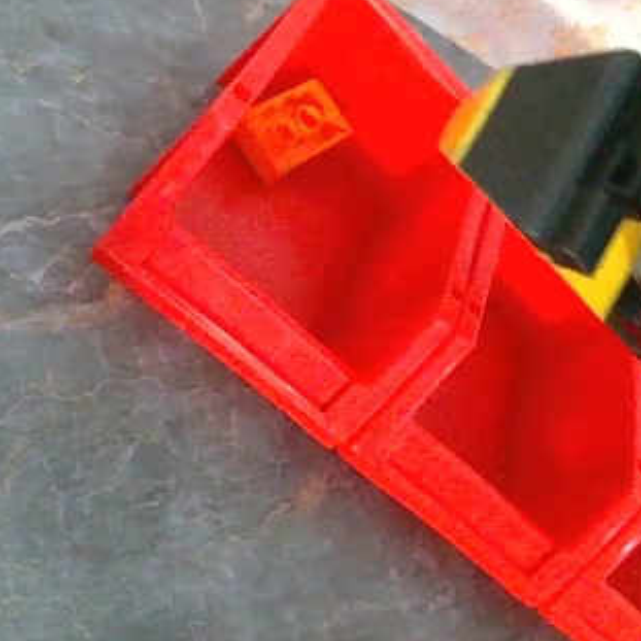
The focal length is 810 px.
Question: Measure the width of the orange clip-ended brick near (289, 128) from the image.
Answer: Around 3.4 centimetres across.

